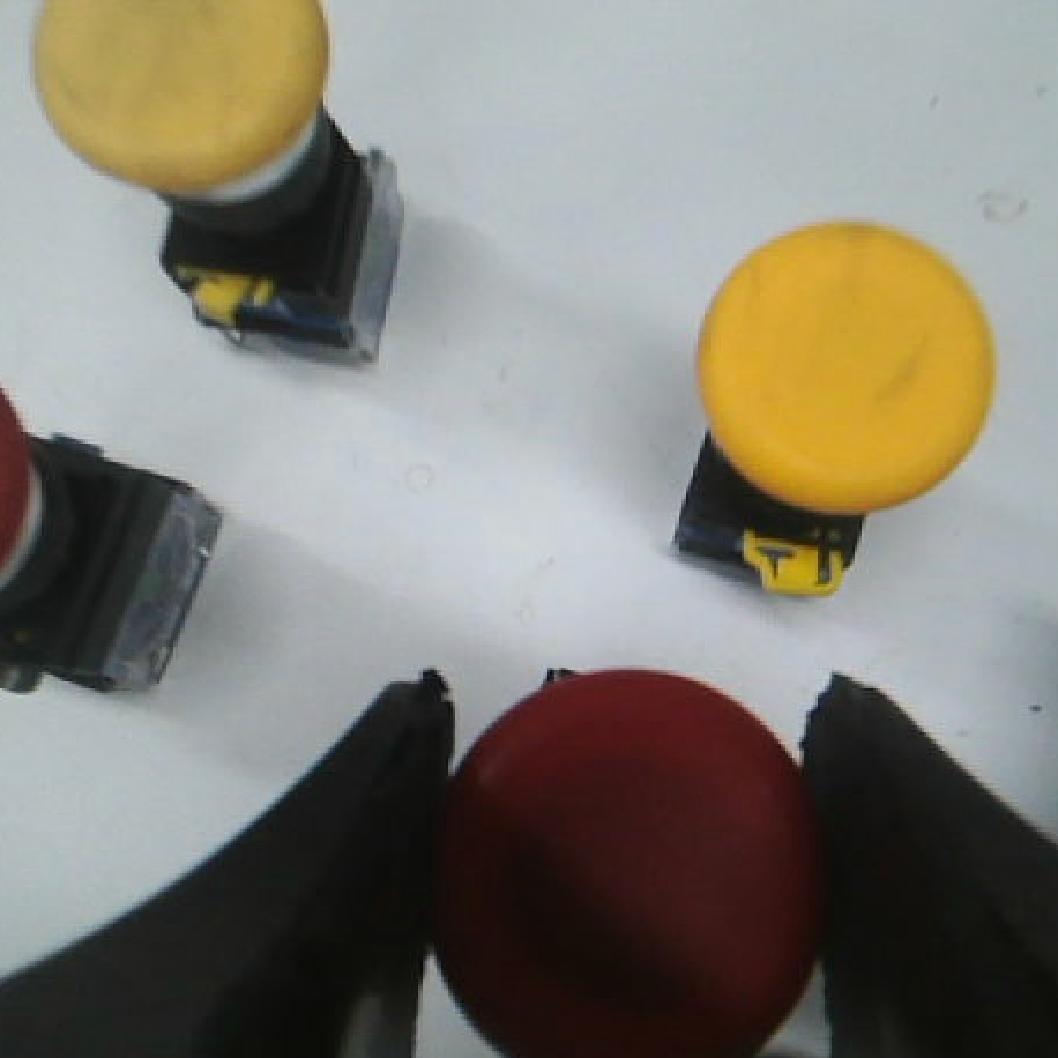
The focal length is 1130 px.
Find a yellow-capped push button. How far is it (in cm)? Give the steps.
Position in the image: (176, 93)
Edges: (42, 97), (319, 97)
Apparent size = 319 - 42 = 277 px
Real size ≈ 3.5 cm
Distance from the camera = focal length · real size / apparent size = 1130 · 3.5 / 277 = 14.3 cm
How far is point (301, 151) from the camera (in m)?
0.164
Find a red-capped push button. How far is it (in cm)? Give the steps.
Position in the image: (627, 911)
Edges: (440, 883), (821, 883)
Apparent size = 821 - 440 = 381 px
Real size ≈ 3.7 cm
Distance from the camera = focal length · real size / apparent size = 1130 · 3.7 / 381 = 11.0 cm
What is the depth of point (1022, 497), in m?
0.220
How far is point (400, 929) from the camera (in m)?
0.103
